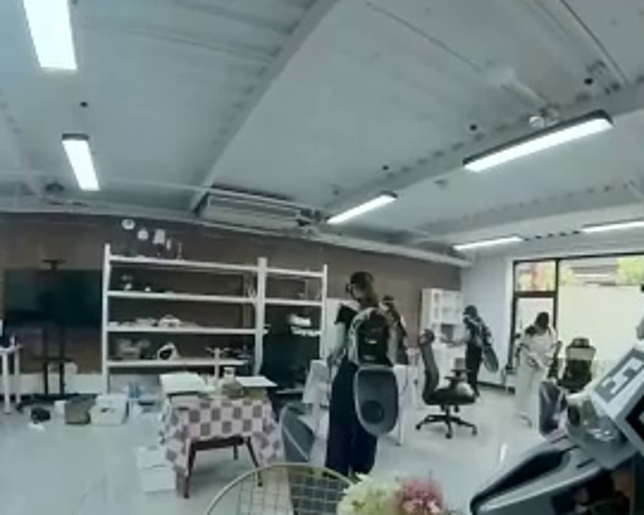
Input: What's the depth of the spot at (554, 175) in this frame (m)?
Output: 3.802m
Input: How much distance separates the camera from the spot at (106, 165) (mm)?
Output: 3811mm
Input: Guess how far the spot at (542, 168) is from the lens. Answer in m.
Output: 3.699m
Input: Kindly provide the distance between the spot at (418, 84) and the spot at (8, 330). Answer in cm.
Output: 509.9cm
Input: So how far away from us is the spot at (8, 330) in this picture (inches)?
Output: 137.0in
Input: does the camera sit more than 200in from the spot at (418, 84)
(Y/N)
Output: N
